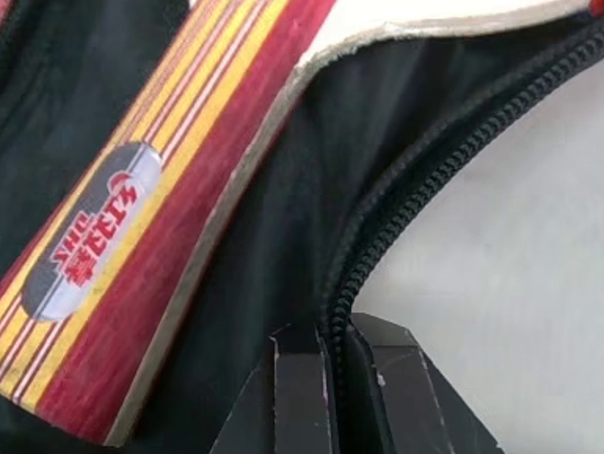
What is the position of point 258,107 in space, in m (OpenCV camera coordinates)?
(-0.008, -0.020, 0.107)

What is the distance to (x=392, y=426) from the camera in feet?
0.221

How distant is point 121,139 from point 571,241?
8.3 centimetres

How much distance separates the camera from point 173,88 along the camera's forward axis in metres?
0.107

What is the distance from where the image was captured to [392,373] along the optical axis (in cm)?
7.5

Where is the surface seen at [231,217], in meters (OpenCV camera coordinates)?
(-0.012, -0.002, 0.108)

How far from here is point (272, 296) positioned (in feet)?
0.340

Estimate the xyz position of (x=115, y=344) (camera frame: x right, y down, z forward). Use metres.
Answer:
(-0.030, 0.019, 0.097)

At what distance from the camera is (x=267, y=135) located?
109mm

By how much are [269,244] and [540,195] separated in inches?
2.06

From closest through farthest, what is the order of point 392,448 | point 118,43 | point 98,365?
1. point 392,448
2. point 98,365
3. point 118,43

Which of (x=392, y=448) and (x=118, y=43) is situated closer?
(x=392, y=448)

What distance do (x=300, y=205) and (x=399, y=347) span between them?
3.6cm

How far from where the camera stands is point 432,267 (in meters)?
0.119

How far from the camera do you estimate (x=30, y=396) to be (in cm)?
9.4

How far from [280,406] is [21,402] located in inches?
1.92

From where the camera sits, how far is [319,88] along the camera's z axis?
11.3cm

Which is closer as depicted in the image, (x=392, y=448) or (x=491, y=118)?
(x=392, y=448)

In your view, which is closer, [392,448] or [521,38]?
[392,448]

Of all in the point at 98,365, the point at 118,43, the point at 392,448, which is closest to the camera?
the point at 392,448

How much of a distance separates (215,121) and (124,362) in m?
0.042

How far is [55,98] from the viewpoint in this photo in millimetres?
134

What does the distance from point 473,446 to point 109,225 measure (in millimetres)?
65
